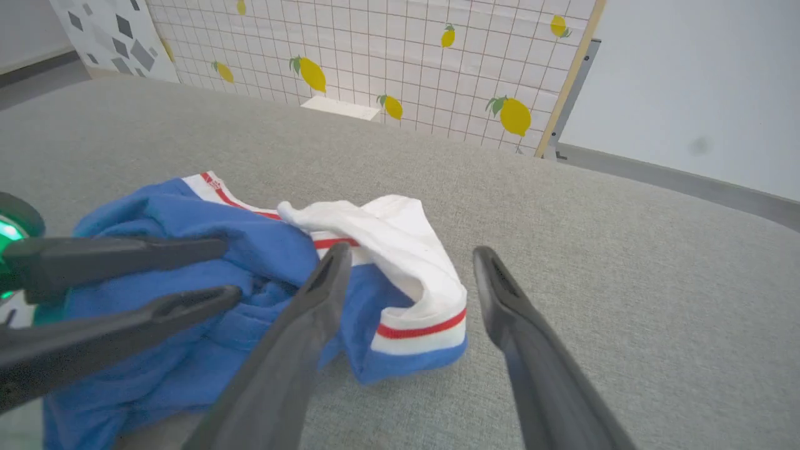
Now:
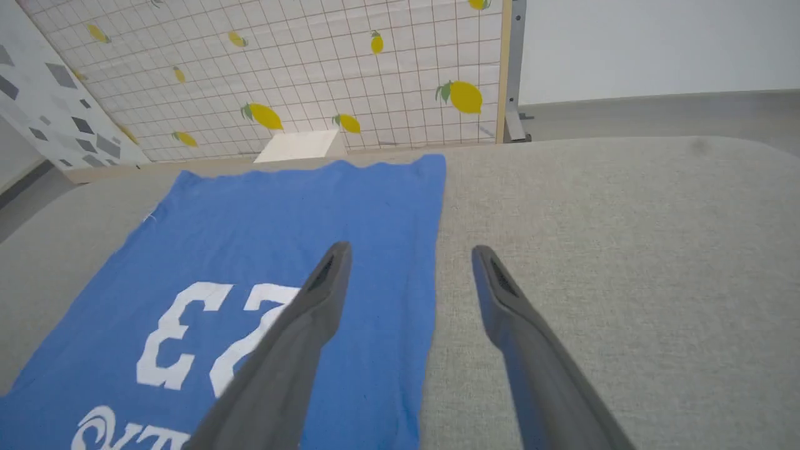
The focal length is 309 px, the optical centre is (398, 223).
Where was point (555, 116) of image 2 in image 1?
[588, 164]
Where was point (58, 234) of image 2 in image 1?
[85, 110]
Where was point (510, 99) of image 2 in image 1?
[553, 133]
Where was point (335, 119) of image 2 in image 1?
[380, 98]
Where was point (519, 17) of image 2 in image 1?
[587, 58]
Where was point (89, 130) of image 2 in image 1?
[128, 33]
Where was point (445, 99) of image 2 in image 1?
[494, 112]
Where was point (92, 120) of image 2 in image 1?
[135, 24]
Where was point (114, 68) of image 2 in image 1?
out of view
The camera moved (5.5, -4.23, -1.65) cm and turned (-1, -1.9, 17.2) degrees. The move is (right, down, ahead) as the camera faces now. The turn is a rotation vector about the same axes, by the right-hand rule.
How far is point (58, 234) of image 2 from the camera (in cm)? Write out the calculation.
Same point in image 1: (85, 110)
Lens distortion: too large to triangulate
Depth by eye: about 39.3 cm
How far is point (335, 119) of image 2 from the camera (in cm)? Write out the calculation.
Same point in image 1: (380, 98)
Lens distortion: small
With the camera's turn undone = (380, 98) rotated by (1, 1.9, -17.2) degrees = (353, 102)
Shift in x = 353 - 335 = 18 px
Pixels from centre = 353 - 398 = -45 px
Depth = (focal length * move right - pixels from centre * move ahead) / shift = (309 * 5.5 - (-45) * (-1.65)) / 18 = (1699.5 - 74.25) / 18 = 1625.25 / 18 = 90.3 cm
